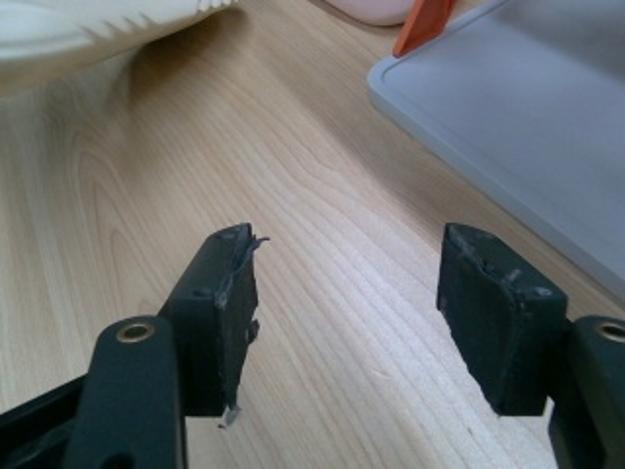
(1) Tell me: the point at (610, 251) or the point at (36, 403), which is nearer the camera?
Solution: Between the point at (610, 251) and the point at (36, 403), the one that comes first in depth is the point at (36, 403).
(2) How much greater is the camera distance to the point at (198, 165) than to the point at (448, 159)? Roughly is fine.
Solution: The difference in camera distance, the point at (198, 165) minus the point at (448, 159), is 4 cm.
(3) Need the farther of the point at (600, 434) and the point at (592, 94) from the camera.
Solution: Between the point at (600, 434) and the point at (592, 94), the more distant from the lens is the point at (592, 94).
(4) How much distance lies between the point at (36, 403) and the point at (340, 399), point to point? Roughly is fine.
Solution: The 3D distance between the point at (36, 403) and the point at (340, 399) comes to 13 cm.
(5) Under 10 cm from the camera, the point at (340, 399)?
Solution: No
